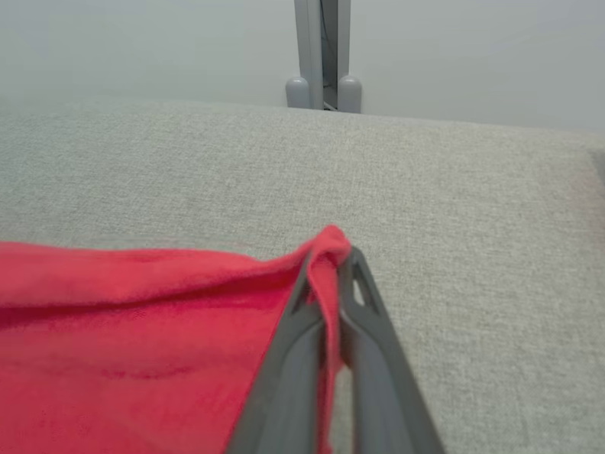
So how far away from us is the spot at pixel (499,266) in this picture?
0.175 metres
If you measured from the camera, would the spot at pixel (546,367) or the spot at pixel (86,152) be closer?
the spot at pixel (546,367)
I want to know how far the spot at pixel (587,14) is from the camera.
0.467 metres
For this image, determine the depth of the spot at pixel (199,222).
0.210 metres
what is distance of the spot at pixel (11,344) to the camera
0.155 metres
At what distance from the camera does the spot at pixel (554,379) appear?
0.134 metres
